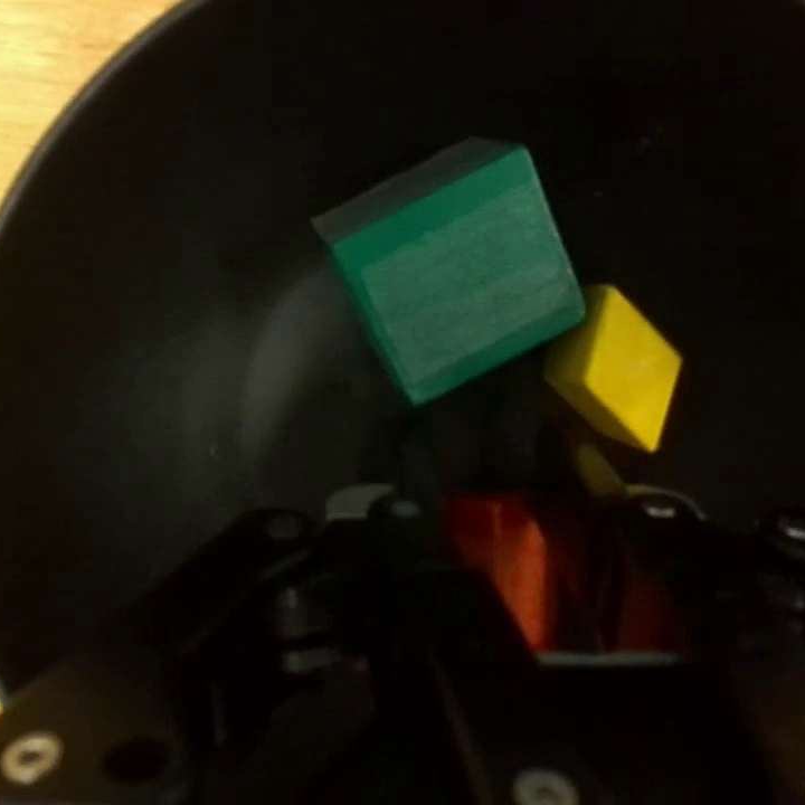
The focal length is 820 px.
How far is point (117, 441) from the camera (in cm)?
16.3
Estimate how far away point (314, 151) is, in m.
0.163
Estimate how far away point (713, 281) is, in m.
0.171
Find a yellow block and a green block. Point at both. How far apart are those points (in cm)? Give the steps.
Yellow block: at (633, 370), depth ≈ 16.6 cm
Green block: at (466, 295), depth ≈ 15.2 cm
Gap across the image ≈ 3.8 cm
Depth gap = 16.6 − 15.2 = 1.4 cm
Distance = √(gap across the image² + depth gap²) = √(3.8² + 1.4²) = 4.0 cm
